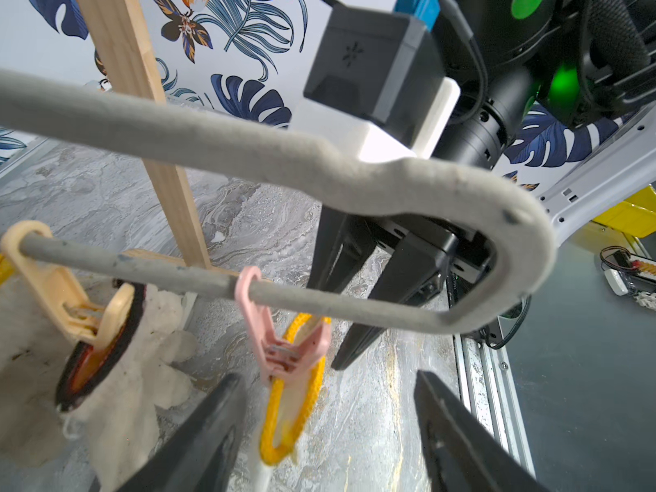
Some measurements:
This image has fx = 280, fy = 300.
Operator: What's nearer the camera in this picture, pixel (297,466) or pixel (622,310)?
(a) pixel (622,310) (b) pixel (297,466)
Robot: (b) pixel (297,466)
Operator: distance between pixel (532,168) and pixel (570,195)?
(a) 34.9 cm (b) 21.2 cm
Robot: (a) 34.9 cm
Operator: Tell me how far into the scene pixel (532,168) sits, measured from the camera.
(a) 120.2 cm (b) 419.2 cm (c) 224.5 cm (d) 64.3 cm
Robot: (d) 64.3 cm
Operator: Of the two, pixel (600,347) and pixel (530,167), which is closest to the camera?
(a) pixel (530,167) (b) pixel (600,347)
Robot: (b) pixel (600,347)
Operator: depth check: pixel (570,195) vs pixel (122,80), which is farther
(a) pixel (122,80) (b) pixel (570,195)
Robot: (b) pixel (570,195)
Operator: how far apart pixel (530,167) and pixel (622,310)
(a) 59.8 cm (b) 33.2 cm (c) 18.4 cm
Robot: (b) 33.2 cm
